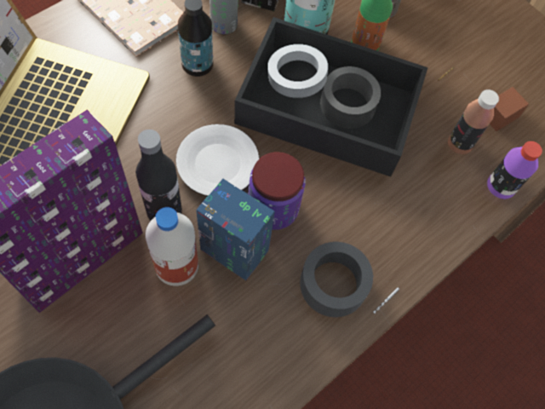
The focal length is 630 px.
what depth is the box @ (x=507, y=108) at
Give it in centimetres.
115.8 cm.

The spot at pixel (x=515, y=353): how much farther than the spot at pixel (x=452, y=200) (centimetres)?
66.3 cm.

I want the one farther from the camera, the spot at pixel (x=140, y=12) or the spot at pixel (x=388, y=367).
The spot at pixel (x=388, y=367).

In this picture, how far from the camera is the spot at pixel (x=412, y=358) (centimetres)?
176.0 cm.

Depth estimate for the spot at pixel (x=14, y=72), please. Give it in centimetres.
116.0 cm.

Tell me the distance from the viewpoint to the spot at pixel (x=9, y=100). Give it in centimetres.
113.8 cm.

